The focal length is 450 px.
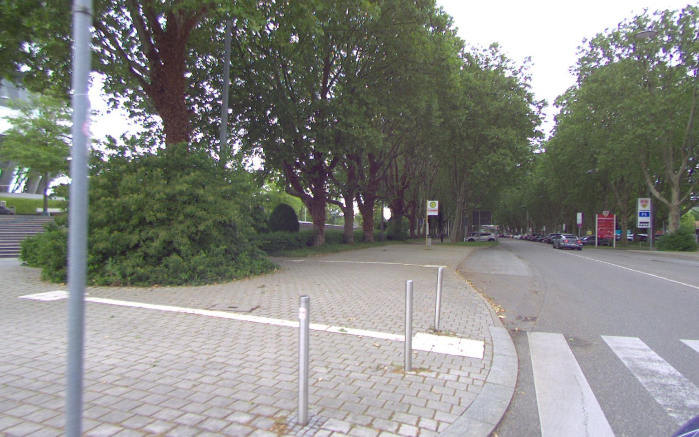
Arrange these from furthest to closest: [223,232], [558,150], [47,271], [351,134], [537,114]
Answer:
[558,150] > [537,114] > [351,134] > [223,232] > [47,271]

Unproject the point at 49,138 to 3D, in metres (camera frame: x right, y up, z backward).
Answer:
(-23.62, 6.09, -33.78)

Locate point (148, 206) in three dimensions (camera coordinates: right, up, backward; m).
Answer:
(-4.81, 0.27, -10.41)

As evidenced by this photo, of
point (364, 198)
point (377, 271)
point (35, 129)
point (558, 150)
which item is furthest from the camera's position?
point (558, 150)

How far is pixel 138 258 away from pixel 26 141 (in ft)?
102

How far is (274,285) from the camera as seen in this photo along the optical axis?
400 inches

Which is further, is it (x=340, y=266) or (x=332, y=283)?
(x=340, y=266)

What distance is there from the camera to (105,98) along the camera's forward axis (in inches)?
88.2

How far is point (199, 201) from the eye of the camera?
1159 cm

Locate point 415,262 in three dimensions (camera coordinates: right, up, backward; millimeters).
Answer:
(2691, -1736, -18848)

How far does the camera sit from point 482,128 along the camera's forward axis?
152 ft

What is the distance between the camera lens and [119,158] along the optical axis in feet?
42.8

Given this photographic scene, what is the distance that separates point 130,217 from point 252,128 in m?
11.9

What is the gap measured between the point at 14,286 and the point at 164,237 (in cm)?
316

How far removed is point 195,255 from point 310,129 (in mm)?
11543

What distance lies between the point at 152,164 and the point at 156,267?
2971mm

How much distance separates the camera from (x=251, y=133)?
74.1ft

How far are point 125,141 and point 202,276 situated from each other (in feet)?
13.4

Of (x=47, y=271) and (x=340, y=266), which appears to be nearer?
(x=47, y=271)

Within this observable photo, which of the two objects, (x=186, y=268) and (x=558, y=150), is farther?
(x=558, y=150)

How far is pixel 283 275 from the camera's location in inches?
488

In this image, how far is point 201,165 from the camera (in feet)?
40.3

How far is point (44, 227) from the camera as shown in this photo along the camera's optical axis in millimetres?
10382
